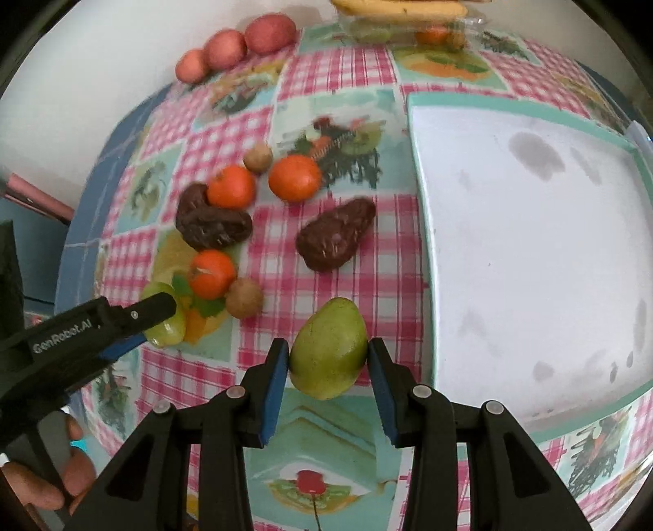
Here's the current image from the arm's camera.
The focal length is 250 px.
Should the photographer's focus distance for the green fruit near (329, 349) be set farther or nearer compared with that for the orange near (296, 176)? nearer
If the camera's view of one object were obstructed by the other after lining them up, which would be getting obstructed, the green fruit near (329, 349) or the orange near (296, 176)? the orange
